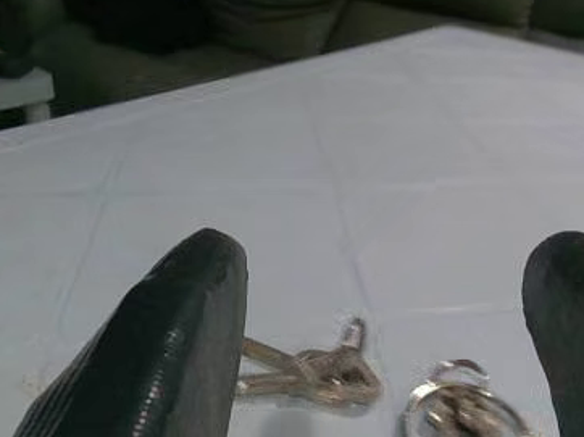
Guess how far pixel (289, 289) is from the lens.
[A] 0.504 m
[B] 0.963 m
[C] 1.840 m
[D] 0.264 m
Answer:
[D]
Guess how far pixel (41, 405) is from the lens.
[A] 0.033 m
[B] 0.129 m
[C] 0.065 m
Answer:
[C]
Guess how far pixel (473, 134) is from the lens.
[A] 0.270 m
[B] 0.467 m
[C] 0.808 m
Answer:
[B]
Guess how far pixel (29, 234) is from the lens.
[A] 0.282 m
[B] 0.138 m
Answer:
[A]
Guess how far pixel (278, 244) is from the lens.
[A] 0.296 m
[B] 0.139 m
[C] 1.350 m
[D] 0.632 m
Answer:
[A]
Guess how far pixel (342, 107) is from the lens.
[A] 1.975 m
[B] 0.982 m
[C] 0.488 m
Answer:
[C]
